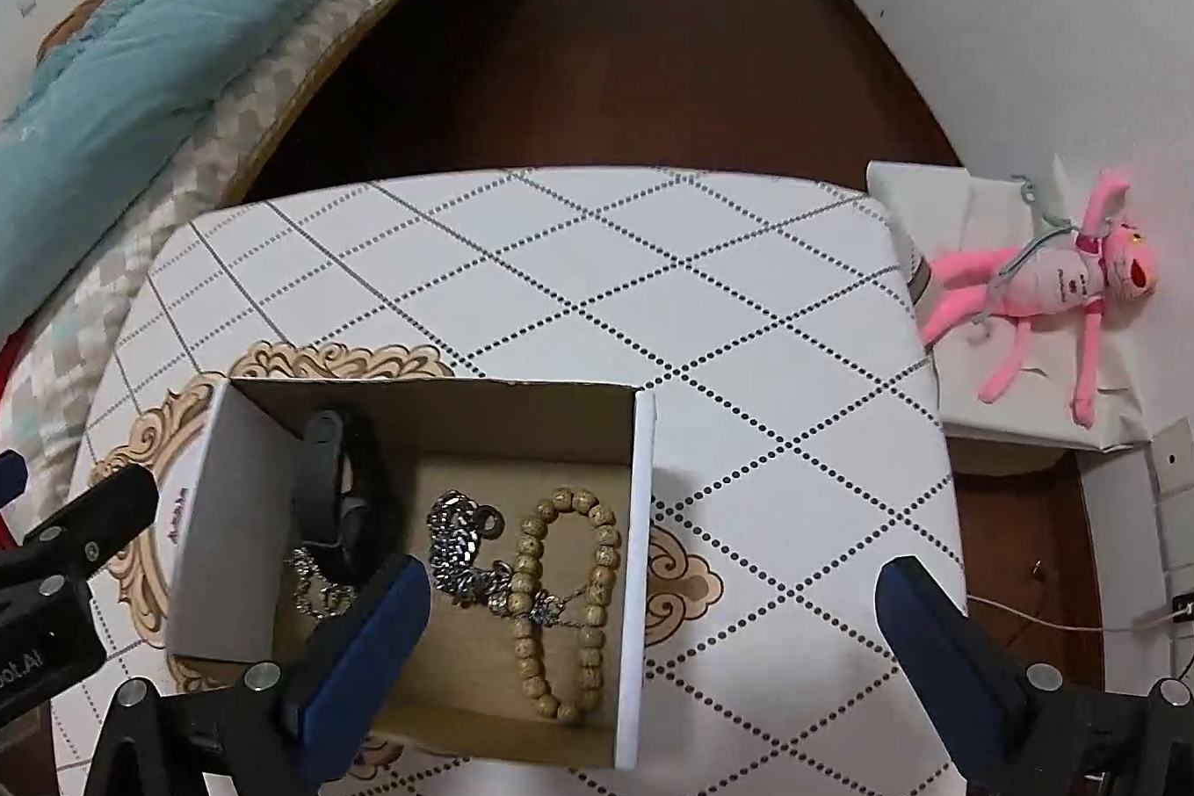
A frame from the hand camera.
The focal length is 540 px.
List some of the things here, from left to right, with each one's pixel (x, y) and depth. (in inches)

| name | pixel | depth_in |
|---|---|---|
| silver metal chain | [317, 597] | 7.9 |
| black wristwatch | [346, 516] | 7.0 |
| silver metal chain | [458, 525] | 8.4 |
| open cardboard box | [506, 445] | 8.5 |
| pink panther plush toy | [972, 292] | 21.9 |

